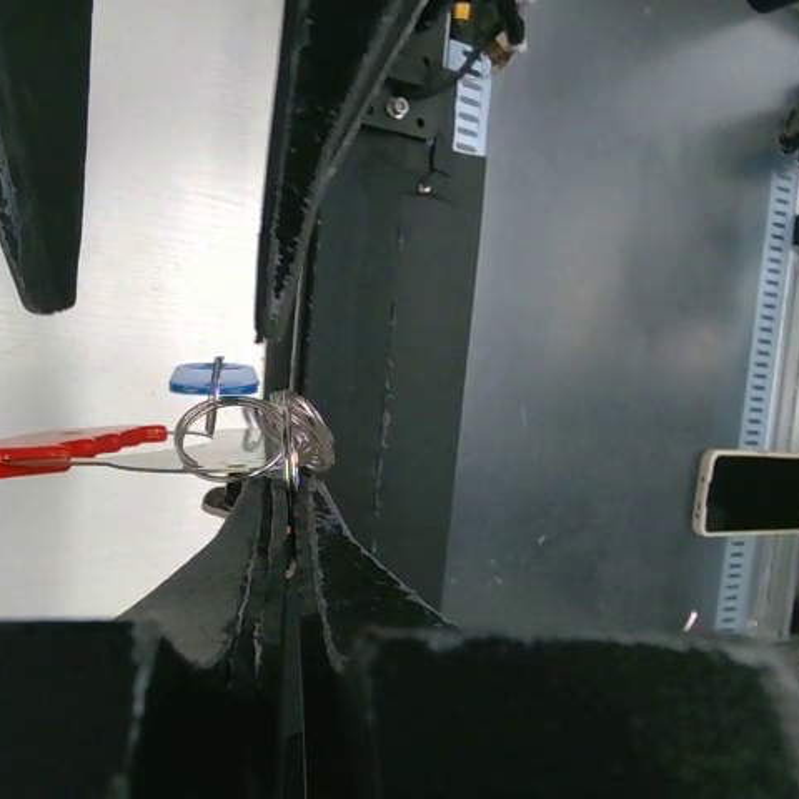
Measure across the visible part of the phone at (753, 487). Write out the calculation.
Actual size ≈ 8.0 cm
Edges: (751, 534), (756, 451)
Size in the image = √((756 − 751)² + (534 − 451)²) = 83 px
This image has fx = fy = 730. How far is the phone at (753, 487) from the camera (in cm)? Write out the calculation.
Depth = focal length × actual size / size in the image = 730 × 8.0 / 83 = 70.4 cm
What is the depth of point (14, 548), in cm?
40.0
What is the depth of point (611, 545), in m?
0.61
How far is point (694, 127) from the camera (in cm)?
60.3
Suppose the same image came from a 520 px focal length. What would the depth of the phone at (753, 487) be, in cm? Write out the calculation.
Depth = focal length × actual size / size in the image = 520 × 8.0 / 83 = 50.1 cm
